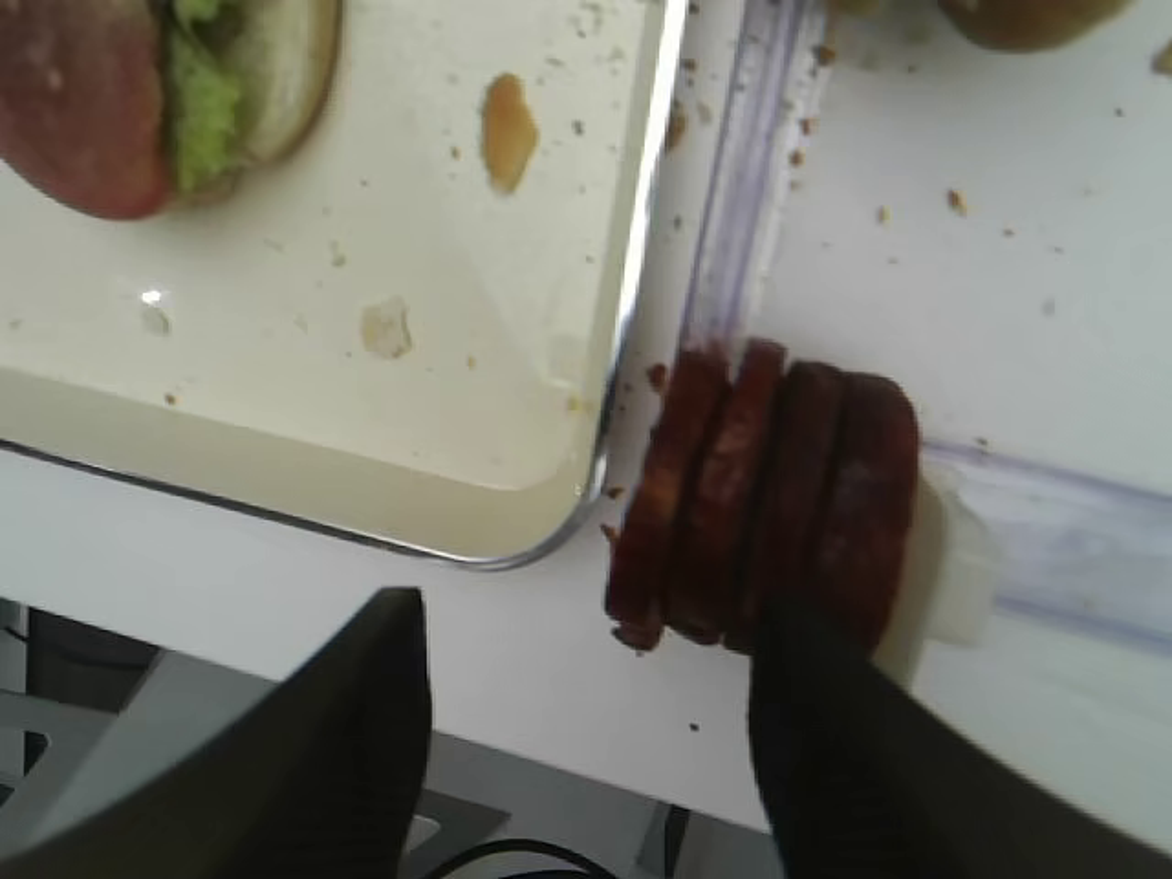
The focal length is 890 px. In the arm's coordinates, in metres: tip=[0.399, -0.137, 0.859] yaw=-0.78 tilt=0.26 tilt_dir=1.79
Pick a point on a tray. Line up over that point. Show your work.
Tray: at (185, 352)
Where the gripper would land: (630, 566)
Error right in the image ~ -0.121 m
Error up in the image ~ 0.021 m
Image right, in the arm's axes = (cos(yaw), sin(yaw)) = (cos(-0.78), sin(-0.78)) = (0.711, -0.703)
Image up, in the arm's axes = (-sin(yaw), cos(yaw)) = (0.703, 0.711)
Move = error right * image right + error up * image up = -0.121 * (0.711, -0.703) + 0.021 * (0.703, 0.711) = (-0.071, 0.100) m
New position = tip + move = (0.399, -0.137) + (-0.071, 0.100) = (0.328, -0.037) m
Distance to move = sqrt((-0.071)**2 + 0.100**2) = 0.123 m
Lined up before the move (within 0.02 m)? 0.123 >= 0.02, so no
